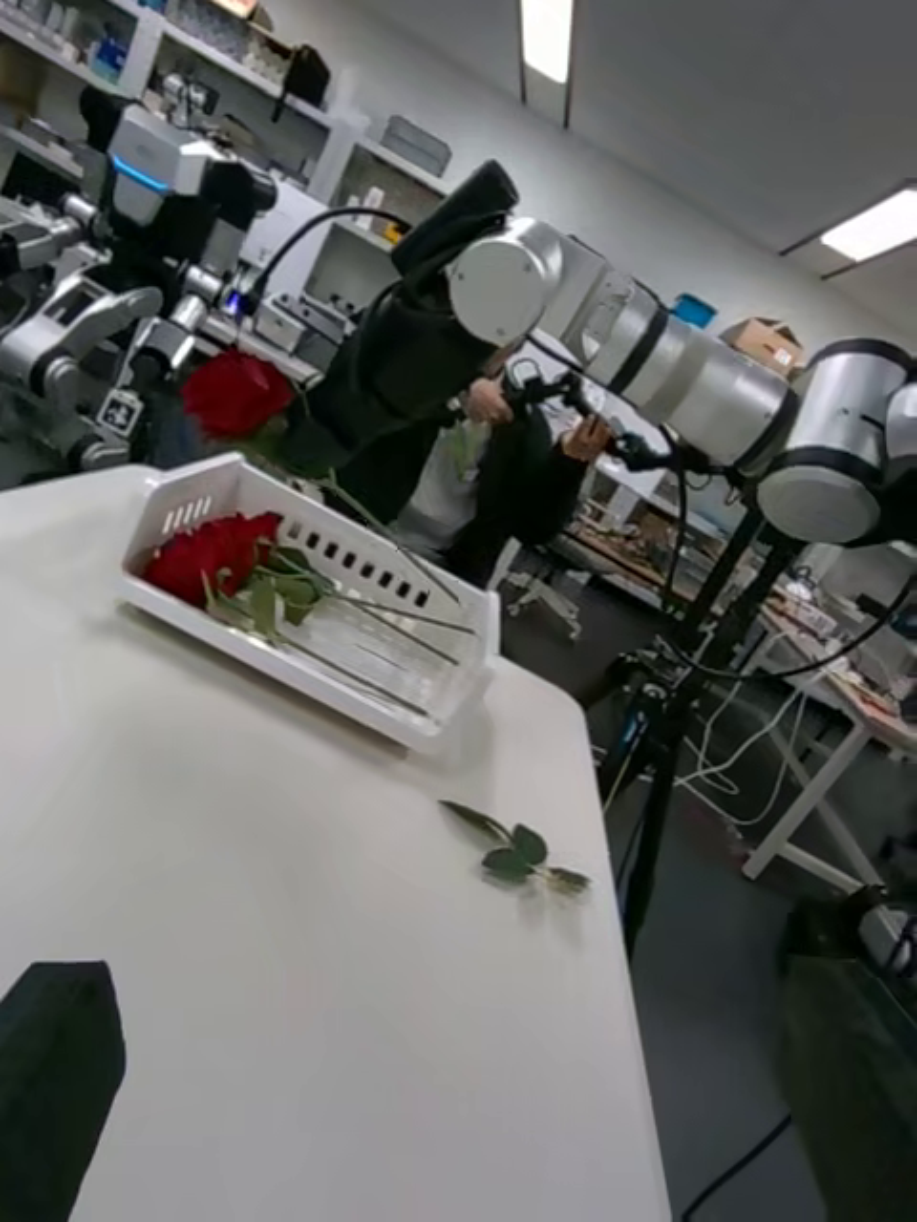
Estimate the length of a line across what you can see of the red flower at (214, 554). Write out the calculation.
Physical size ≈ 7.3 cm
Edges: (203, 526), (230, 595)
Size in pixels = sqrt((230 - 203)^2 + (595 - 526)^2) = 74 px
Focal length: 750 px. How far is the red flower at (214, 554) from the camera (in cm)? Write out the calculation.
Depth = focal length * physical size / size in pixels = 750 * 7.3 / 74 = 74.0 cm
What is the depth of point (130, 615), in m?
0.693
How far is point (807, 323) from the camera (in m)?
5.553
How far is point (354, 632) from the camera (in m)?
0.878
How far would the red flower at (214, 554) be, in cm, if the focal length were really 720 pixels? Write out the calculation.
Depth = focal length * physical size / size in pixels = 720 * 7.3 / 74 = 71.0 cm
